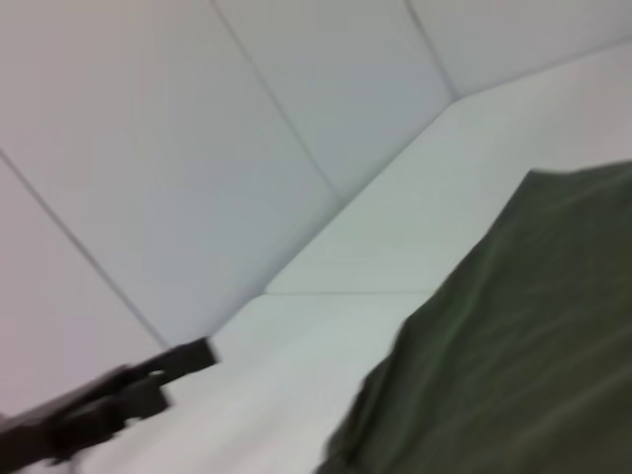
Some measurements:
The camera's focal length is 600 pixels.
Question: how far away is the shirt at (504, 346) from pixel (466, 342)
[cm] Don't use digits.
Answer: four centimetres

Question: Going by depth from the camera, is the shirt at (504, 346) the nearer one relative to pixel (312, 376)?
Answer: yes

Question: Guess how far pixel (598, 64) is from the lens. [cm] Don't use digits.
Answer: ninety-two centimetres

Question: Taking depth into account, what's the distance between pixel (598, 64) and pixel (103, 91) (cm)? Don't use digits.
Answer: seventy-four centimetres

Question: is pixel (103, 91) more distant from the lens than pixel (466, 342)
Answer: yes

Question: distance from camera to pixel (452, 62) (cm)? Don't use digits.
Answer: one hundred eighteen centimetres

